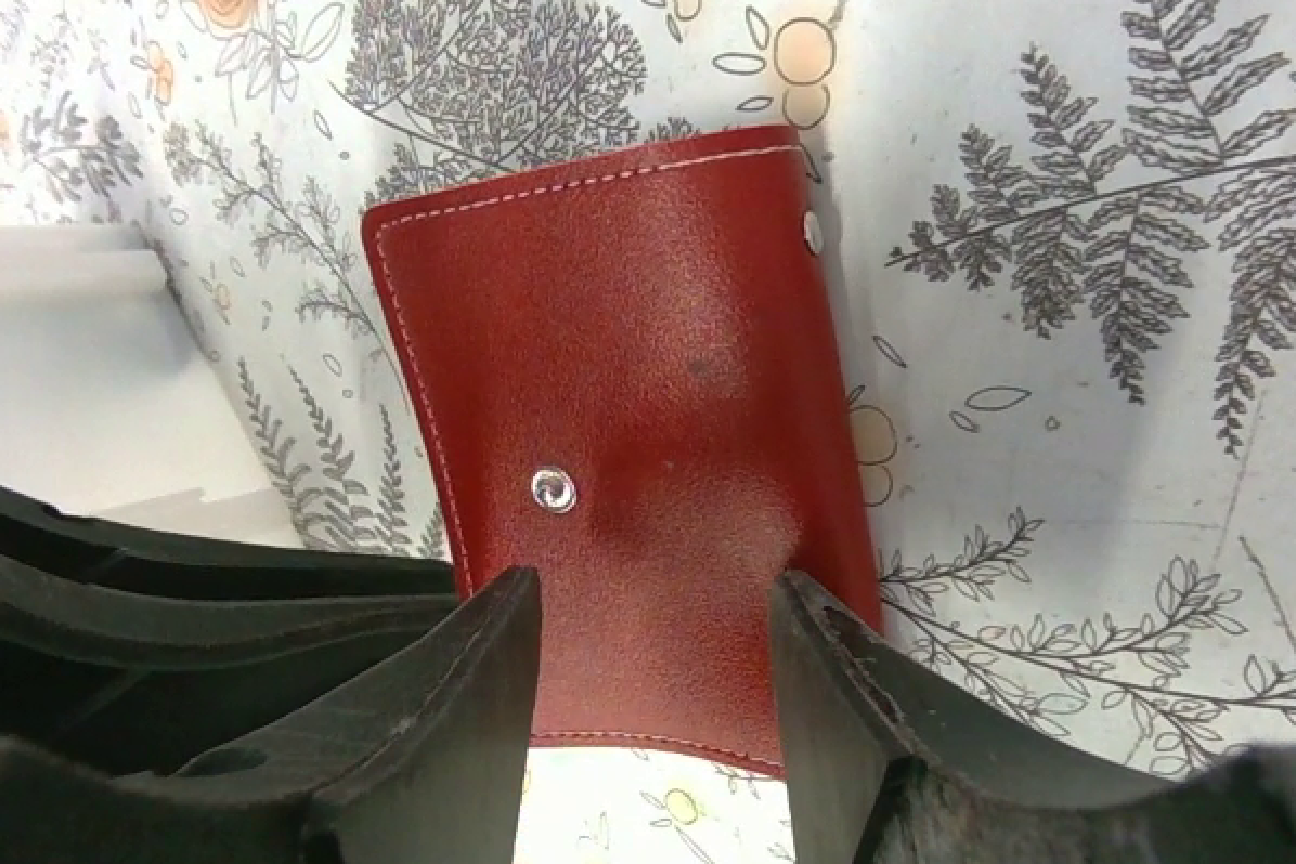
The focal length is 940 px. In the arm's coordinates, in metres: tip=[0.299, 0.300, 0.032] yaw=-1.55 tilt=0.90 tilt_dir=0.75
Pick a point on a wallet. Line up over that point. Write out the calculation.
Wallet: pixel (601, 293)
Going straight down, the gripper lands at: (694, 575)
Offset right in the picture ≈ -0.012 m
Offset up in the picture ≈ 0.046 m
Picture right, in the arm's axes = (cos(yaw), sin(yaw)) = (cos(-1.55), sin(-1.55)) = (0.021, -1.000)
Picture up, in the arm's axes = (-sin(yaw), cos(yaw)) = (1.000, 0.021)
Move = offset right × picture right + offset up × picture up = -0.012 × (0.021, -1.000) + 0.046 × (1.000, 0.021) = (0.046, 0.013) m
New position = tip + move = (0.299, 0.300) + (0.046, 0.013) = (0.345, 0.313) m
Length of the move = √(0.046² + 0.013²) = 0.048 m
Already lined up (within 0.02 m)? 0.048 ≥ 0.02, so no
